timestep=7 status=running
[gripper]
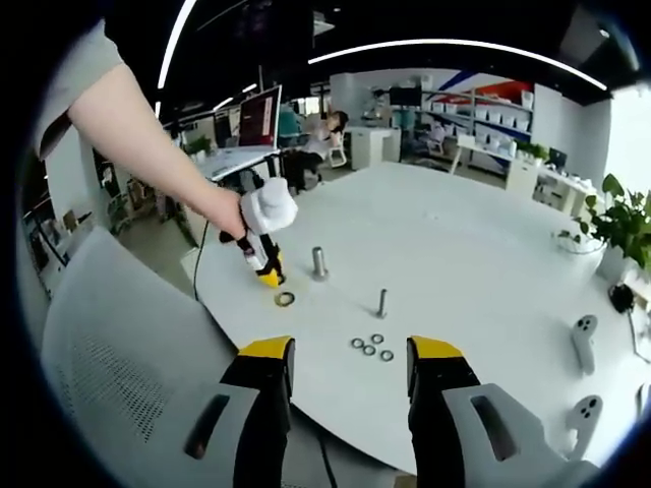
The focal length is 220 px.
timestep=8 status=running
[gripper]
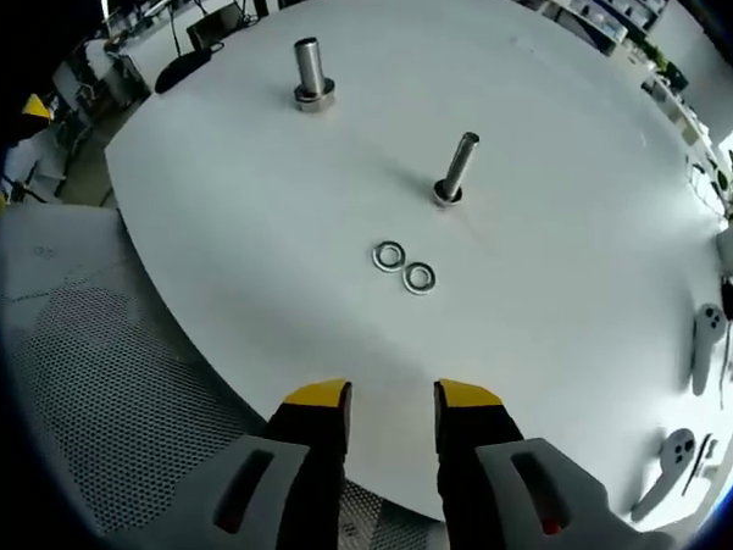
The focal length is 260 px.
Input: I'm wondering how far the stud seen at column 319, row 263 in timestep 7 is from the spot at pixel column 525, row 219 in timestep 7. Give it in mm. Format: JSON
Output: {"value_mm": 777}
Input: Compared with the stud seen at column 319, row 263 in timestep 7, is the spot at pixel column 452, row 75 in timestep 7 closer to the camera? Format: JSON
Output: {"value": false}
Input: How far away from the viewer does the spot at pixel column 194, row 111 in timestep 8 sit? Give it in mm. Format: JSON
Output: {"value_mm": 208}
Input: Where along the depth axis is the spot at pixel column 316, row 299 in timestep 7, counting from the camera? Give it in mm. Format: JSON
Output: {"value_mm": 367}
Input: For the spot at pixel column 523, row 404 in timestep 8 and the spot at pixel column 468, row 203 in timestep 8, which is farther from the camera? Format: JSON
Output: {"value": "spot at pixel column 468, row 203 in timestep 8"}
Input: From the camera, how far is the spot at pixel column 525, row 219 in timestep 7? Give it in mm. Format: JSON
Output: {"value_mm": 594}
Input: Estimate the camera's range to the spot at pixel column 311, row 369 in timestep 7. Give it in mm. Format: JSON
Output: {"value_mm": 257}
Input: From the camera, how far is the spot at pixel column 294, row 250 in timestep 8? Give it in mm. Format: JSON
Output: {"value_mm": 159}
